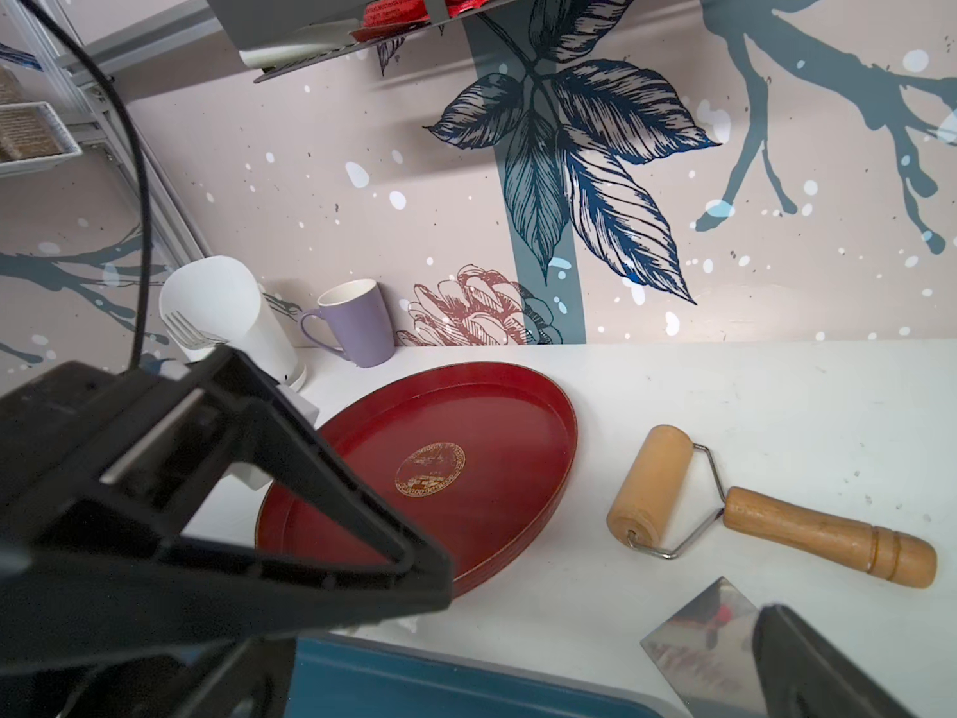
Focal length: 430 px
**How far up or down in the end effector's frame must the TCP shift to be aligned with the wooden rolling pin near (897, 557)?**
Move the gripper 11.4cm down.

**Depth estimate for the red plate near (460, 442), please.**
45.7cm or so.

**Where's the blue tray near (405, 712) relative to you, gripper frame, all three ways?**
It needs 8.3cm left, 19.3cm down and 8.5cm forward.

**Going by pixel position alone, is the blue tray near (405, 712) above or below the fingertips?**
The blue tray near (405, 712) appears below the fingertips in the camera image.

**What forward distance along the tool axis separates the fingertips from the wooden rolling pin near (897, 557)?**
The wooden rolling pin near (897, 557) is 12.5cm ahead.

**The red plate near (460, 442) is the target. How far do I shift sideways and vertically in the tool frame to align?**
Move 8.9cm left and 17.1cm down.

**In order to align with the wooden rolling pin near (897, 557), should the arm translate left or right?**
Looks like right.

